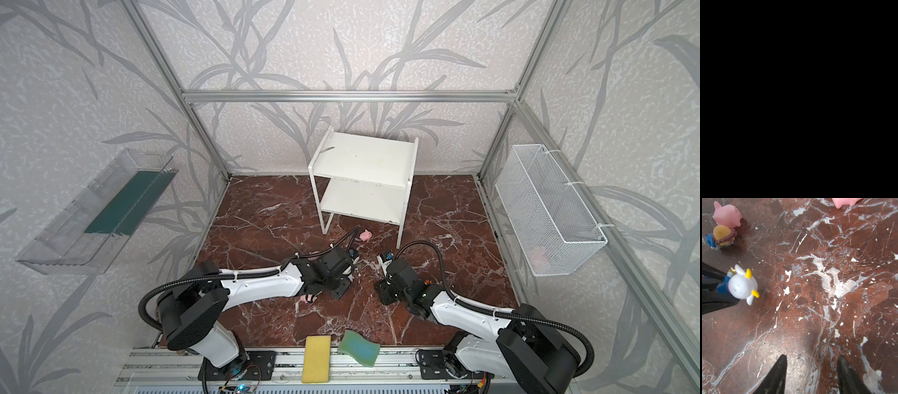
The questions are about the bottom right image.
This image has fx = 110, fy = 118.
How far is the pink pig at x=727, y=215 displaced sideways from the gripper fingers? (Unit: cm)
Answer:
13.6cm left
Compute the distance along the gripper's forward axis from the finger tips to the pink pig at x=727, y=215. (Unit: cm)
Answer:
About 16.2cm
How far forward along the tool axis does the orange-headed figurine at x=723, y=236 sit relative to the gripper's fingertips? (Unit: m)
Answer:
About 0.138m
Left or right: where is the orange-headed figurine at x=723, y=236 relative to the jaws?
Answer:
Left
